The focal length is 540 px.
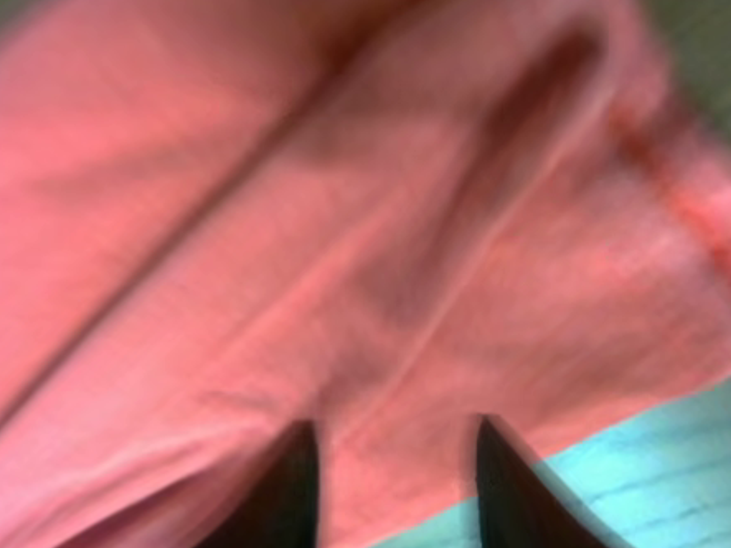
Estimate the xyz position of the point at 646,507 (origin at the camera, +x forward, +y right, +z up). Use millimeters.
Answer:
(191, 103, -86)

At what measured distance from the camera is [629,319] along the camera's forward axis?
16.5 centimetres

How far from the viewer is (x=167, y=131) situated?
15.9 cm

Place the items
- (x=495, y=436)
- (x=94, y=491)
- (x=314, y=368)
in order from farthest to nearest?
(x=94, y=491) > (x=314, y=368) > (x=495, y=436)

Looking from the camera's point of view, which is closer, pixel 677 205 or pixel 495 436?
pixel 495 436

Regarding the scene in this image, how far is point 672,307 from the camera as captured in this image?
0.162 m

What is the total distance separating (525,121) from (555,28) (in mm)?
25

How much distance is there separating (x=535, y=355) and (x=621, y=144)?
0.232ft

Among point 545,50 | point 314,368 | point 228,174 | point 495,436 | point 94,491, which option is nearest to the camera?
point 495,436

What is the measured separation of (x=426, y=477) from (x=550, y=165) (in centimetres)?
11.9

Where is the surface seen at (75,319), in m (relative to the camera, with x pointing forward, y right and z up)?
(0.187, -0.098, -0.015)

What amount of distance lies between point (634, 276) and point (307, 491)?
4.84 inches

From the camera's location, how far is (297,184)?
0.161 metres

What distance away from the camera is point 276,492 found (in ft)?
0.222

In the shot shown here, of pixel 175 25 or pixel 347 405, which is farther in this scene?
pixel 347 405

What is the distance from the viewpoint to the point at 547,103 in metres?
0.145

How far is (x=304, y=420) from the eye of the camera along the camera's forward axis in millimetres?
192

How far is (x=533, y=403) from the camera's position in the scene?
0.180m

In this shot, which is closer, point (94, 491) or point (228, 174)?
point (228, 174)

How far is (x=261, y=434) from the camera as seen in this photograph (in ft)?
0.644

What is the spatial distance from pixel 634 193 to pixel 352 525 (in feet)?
0.513

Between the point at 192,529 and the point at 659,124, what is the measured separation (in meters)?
0.219

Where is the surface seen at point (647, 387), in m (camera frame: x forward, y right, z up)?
(0.173, 0.094, -0.038)
